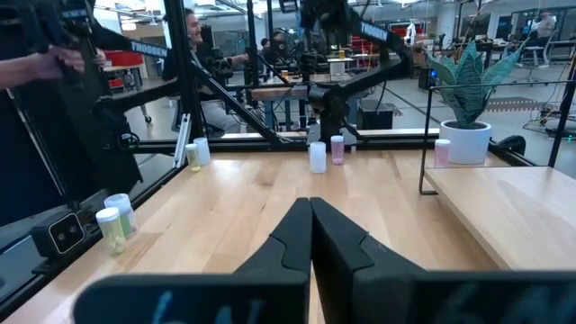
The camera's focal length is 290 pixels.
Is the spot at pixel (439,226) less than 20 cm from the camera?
No.

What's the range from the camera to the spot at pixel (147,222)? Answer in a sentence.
The z-distance from the camera to the spot at pixel (147,222) is 47.7 cm.

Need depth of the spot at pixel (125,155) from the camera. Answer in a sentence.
The scene depth at the spot at pixel (125,155) is 85.4 cm.

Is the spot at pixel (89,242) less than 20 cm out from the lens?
No.

